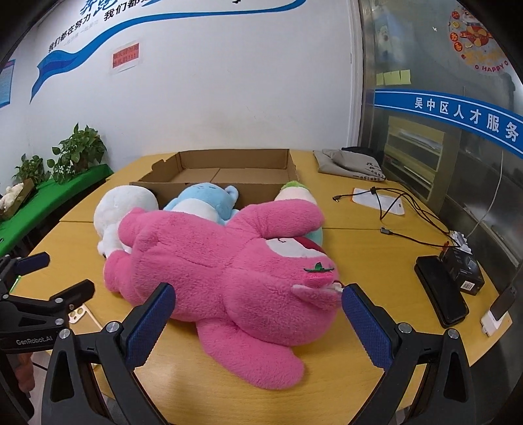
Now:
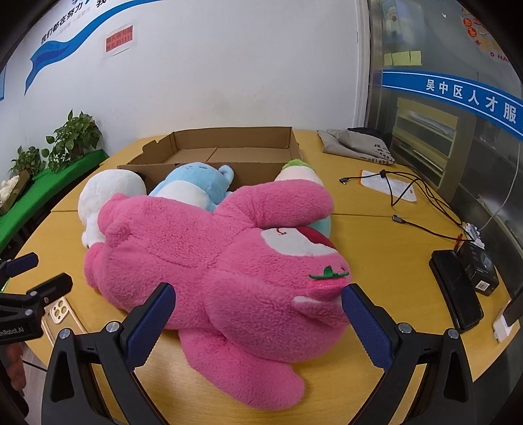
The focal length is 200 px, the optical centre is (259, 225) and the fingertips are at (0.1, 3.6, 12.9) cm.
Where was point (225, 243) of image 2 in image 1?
[238, 249]
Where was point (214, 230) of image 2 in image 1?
[229, 239]
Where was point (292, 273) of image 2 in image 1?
[291, 269]
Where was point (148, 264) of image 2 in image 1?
[176, 264]
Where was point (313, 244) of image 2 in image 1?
[307, 249]
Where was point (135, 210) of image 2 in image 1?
[162, 221]
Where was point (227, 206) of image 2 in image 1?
[237, 221]
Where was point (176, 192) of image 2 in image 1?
[190, 208]
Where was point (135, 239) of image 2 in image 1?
[163, 245]
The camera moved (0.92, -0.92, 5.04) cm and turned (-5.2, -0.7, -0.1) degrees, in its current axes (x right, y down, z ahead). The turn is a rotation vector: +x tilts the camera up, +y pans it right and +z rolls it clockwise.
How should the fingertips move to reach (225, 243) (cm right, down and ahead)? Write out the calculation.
Match in image 1: (238, 249)
Lens distortion: small
With the camera's turn undone = (238, 249) rotated by (5.2, 0.7, 0.1) degrees = (241, 231)
Disparity in x = 241 − 225 = 16 px
Pixels from centre = 241 − 259 = -18 px
Depth = (focal length × move right − pixels from centre × move ahead) ÷ disparity = (200 × 0.92 − (-18) × 5.04) ÷ 16 = (184 − (-90.72)) ÷ 16 = 274.72 ÷ 16 = 17.2 cm
Right of the camera = (x − centre x) × depth ÷ focal length = (225 − 259) × 17.2 ÷ 200 = -2.9 cm
Down from the camera = (y − centre y) × depth ÷ focal length = (243 − 225) × 17.2 ÷ 200 = 1.5 cm
Offset = (right, down, depth) − fingertips = (-2.9, 1.5, 17.2) − (0.1, 3.6, 12.9) = (-3.0, -2.1, 4.3) cm
Between the fingers? no
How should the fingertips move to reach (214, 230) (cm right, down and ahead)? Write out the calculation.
Match in image 1: (229, 239)
Lens distortion: small
With the camera's turn undone = (229, 239) rotated by (5.2, 0.7, 0.1) degrees = (232, 221)
Disparity in x = 232 − 214 = 18 px
Pixels from centre = 232 − 259 = -27 px
Depth = (focal length × move right − pixels from centre × move ahead) ÷ disparity = (200 × 0.92 − (-27) × 5.04) ÷ 18 = (184 − (-136.08)) ÷ 18 = 320.08 ÷ 18 = 17.8 cm
Right of the camera = (x − centre x) × depth ÷ focal length = (214 − 259) × 17.8 ÷ 200 = -4.0 cm
Down from the camera = (y − centre y) × depth ÷ focal length = (230 − 225) × 17.8 ÷ 200 = 0.4 cm
Offset = (right, down, depth) − fingertips = (-4.0, 0.4, 17.8) − (0.1, 3.6, 12.9) = (-4.1, -3.2, 4.9) cm
Between the fingers? no
